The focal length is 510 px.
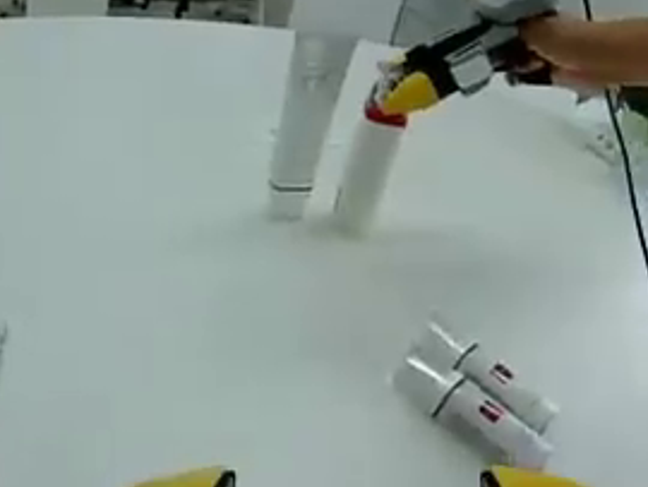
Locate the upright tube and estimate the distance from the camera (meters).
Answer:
[301,125], 0.428 meters

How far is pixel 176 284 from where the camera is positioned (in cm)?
37.5

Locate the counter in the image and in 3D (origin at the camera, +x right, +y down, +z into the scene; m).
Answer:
(111, 281), at (-0.160, 0.029, 0.357)

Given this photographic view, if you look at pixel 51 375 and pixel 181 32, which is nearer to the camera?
pixel 51 375

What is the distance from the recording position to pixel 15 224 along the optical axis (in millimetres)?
376

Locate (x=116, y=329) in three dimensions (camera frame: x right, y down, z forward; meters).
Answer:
(-0.142, 0.059, 0.324)

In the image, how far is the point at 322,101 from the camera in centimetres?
42.3

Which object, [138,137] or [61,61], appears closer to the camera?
[138,137]

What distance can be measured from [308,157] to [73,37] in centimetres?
62.3

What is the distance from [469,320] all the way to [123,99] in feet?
1.654

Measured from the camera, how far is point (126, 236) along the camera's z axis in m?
0.403

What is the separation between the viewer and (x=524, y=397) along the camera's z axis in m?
0.326

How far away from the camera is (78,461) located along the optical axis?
0.239 meters

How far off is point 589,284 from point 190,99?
56.1 cm

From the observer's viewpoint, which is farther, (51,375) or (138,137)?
(138,137)

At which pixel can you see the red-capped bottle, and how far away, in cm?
[363, 166], 45.1 cm

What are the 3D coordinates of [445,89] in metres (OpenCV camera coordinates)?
(0.098, -0.125, 0.391)

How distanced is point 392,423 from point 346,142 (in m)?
0.421

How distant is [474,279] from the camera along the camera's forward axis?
47.7 cm

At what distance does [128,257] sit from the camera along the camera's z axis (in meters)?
0.383
